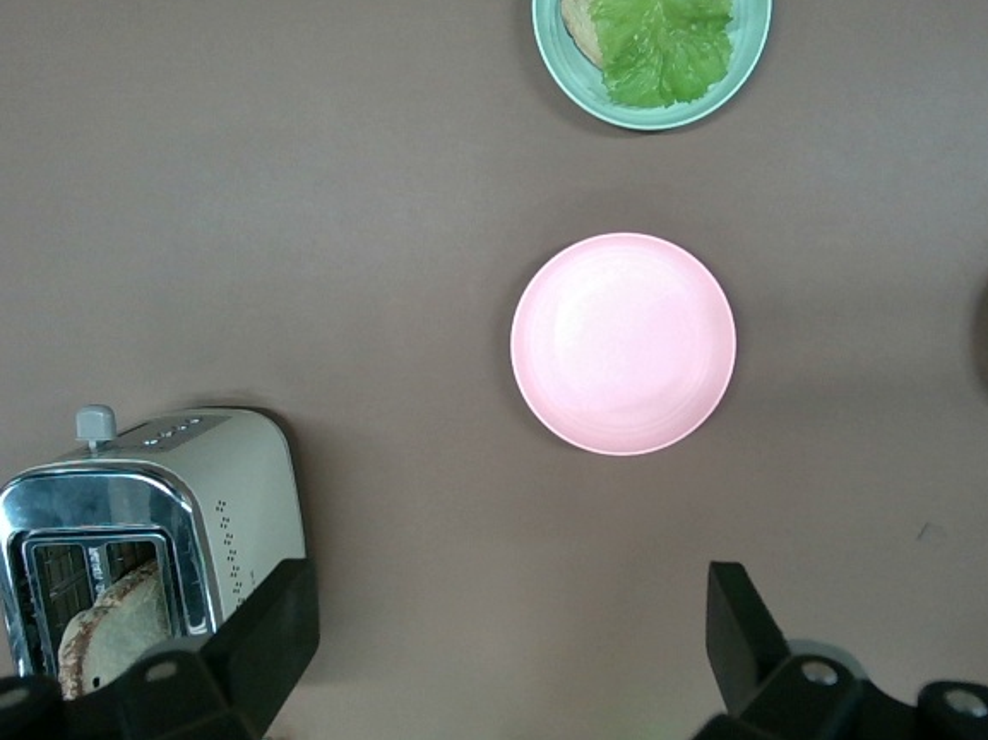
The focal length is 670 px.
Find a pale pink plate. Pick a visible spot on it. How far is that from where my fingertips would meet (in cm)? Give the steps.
Where the fingertips would meet: at (511, 602), depth ≈ 16.4 cm
Pale pink plate: at (625, 345), depth ≈ 61.6 cm
Ahead = object depth − fingertip depth = 61.6 − 16.4 = 45.2 cm
Right of the fingertips ≈ 7.7 cm
Down from the fingertips ≈ -6.8 cm
Total distance = √(ahead² + right² + down²) = √(45.2² + 7.7² + (-6.8)²) = 46.4 cm
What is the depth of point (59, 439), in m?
0.637
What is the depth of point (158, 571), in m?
0.486
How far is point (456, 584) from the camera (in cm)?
65.7
